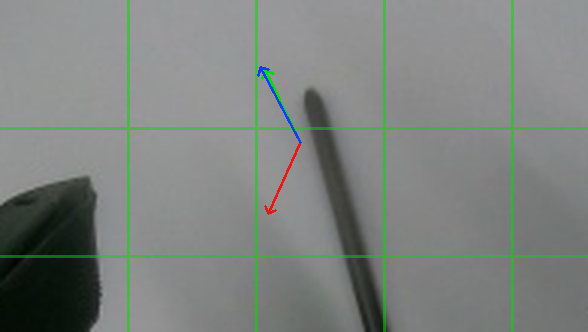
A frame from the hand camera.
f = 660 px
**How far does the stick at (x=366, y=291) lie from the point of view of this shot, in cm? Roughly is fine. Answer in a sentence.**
I'd say 17 cm.

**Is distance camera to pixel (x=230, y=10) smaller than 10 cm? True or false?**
false

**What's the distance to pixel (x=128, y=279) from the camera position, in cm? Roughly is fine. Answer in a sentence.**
The depth is 18 cm.

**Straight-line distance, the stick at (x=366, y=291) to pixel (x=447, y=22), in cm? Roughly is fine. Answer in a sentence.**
It comes to 9 cm.

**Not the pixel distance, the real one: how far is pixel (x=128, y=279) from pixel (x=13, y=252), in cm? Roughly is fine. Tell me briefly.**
Best guess: 11 cm.

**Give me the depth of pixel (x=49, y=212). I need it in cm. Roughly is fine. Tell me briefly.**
Maybe 8 cm.

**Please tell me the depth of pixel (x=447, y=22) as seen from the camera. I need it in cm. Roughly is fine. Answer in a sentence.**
That's 21 cm.

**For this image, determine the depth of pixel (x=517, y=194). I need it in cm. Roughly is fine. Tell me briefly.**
18 cm, roughly.

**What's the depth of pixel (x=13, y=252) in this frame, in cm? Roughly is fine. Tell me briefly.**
Roughly 7 cm from the viewpoint.

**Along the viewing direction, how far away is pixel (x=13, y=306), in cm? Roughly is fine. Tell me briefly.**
Maybe 7 cm.

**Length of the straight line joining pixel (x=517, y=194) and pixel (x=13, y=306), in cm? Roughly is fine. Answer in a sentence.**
It comes to 15 cm.

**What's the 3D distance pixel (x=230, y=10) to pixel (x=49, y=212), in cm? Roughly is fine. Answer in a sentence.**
The distance is about 15 cm.

